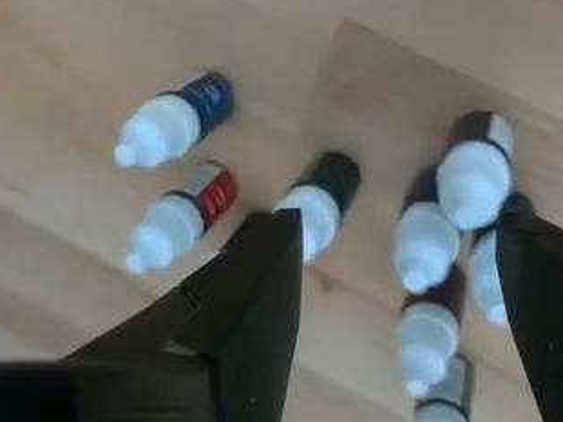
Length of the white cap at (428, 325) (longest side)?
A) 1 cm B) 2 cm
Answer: B
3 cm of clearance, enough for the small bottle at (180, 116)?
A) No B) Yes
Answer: B
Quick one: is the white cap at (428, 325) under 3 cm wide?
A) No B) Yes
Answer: B
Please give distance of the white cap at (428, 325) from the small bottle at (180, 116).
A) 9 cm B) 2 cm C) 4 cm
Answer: A
